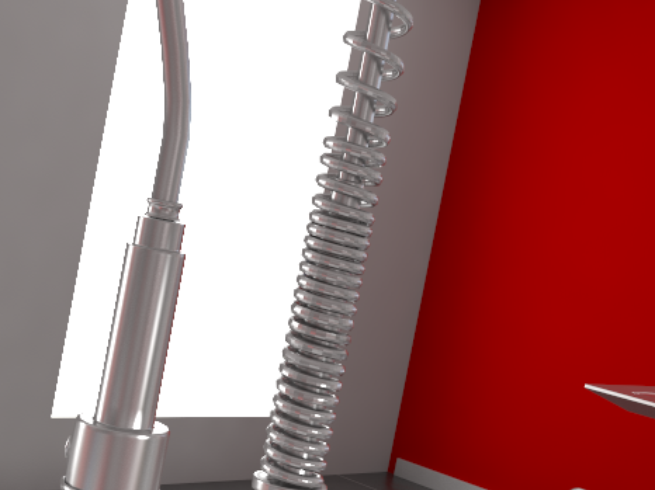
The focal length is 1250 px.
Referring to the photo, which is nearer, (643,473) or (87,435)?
(87,435)

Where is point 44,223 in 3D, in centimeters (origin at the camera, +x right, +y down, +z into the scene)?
(-107, -8, 475)

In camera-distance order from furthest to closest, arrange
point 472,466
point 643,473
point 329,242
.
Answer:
point 472,466 → point 643,473 → point 329,242

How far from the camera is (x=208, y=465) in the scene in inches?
220

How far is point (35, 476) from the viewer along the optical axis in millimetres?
4916

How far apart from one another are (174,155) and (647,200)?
540 cm

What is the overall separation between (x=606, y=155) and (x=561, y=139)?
0.27 metres

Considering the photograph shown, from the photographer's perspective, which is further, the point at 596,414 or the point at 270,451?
the point at 596,414

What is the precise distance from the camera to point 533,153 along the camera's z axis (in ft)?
20.2

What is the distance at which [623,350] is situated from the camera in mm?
5724

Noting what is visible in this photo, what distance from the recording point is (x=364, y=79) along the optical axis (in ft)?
2.08

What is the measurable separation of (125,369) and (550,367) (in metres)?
5.58

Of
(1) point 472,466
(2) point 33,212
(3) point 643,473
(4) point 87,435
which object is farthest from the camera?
(1) point 472,466

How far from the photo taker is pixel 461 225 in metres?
6.41

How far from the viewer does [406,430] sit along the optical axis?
6.51 m

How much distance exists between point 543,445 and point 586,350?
52 centimetres

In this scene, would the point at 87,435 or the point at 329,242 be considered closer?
the point at 87,435

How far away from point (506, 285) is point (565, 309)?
0.36m

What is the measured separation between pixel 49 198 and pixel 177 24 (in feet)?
14.2

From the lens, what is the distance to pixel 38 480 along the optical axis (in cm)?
493

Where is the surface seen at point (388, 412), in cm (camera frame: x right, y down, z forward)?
(32, 87, 649)

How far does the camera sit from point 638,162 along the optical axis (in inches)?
227

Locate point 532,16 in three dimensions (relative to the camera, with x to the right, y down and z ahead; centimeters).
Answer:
(103, -115, 625)
